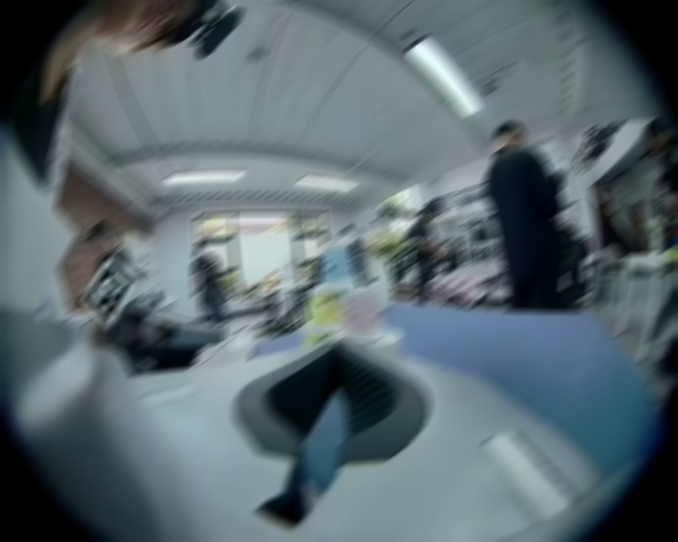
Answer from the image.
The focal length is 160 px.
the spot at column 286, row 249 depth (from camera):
432 centimeters
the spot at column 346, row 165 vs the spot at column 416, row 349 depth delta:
246 centimeters
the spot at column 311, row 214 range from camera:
470 centimeters
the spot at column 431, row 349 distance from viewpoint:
30 centimeters
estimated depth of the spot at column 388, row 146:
237 centimeters
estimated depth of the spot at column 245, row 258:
377 centimeters
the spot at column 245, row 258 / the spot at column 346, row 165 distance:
327 centimeters
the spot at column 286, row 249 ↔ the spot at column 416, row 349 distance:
439 centimeters
